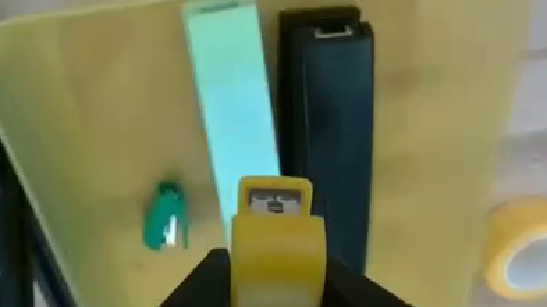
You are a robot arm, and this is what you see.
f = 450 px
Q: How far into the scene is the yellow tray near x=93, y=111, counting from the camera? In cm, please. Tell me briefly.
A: Close to 21.9 centimetres.
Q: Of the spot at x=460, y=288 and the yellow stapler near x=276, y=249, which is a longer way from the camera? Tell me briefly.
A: Farther: the spot at x=460, y=288
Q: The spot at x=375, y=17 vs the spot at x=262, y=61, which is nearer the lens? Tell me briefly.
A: The spot at x=262, y=61.
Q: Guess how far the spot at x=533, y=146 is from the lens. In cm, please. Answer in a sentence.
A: It's roughly 26.8 centimetres from the lens.
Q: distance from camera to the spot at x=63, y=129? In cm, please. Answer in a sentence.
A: The spot at x=63, y=129 sits about 21.9 centimetres away.
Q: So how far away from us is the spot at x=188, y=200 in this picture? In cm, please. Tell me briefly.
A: 25.1 centimetres or so.
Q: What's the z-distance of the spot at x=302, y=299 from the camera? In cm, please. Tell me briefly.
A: 8.5 centimetres from the camera.
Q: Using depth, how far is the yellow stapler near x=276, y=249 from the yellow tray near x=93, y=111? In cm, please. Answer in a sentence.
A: The distance is about 16.6 centimetres.
